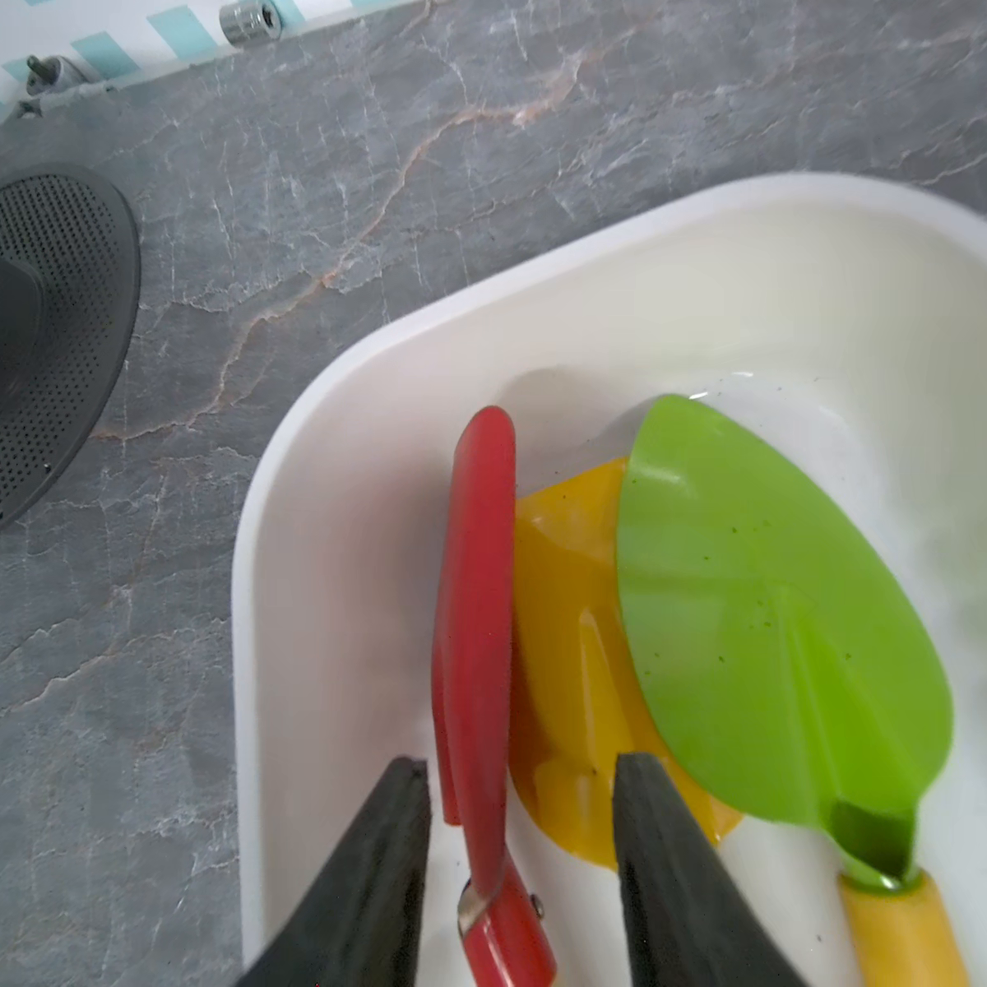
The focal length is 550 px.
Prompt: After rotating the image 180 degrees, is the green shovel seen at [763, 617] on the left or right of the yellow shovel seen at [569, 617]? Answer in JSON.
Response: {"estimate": "left"}

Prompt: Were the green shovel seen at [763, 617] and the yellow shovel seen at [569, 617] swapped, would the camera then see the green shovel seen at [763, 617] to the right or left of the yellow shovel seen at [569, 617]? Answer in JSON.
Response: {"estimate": "left"}

